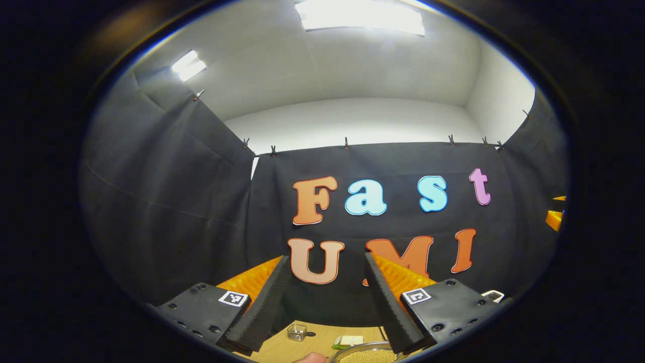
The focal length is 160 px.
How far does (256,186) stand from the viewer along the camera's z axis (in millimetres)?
836

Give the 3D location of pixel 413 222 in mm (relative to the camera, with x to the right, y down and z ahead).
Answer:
(407, 199, 611)

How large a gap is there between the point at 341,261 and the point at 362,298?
0.254 metres

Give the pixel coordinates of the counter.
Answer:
[282, 348]

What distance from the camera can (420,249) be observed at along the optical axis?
0.544 meters

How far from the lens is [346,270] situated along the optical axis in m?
0.616

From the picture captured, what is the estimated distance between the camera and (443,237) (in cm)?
54.3

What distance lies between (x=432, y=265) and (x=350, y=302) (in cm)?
42.2

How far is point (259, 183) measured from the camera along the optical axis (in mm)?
840

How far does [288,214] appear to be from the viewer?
762mm

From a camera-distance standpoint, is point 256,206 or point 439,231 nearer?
point 439,231

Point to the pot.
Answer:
(365, 354)

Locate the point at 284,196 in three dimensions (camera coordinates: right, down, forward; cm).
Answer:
(-18.7, 7.9, 78.8)

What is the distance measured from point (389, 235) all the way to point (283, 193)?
54.9 centimetres

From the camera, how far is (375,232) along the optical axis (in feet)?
2.107

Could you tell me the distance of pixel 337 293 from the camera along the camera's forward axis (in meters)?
0.581

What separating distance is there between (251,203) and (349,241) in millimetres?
556
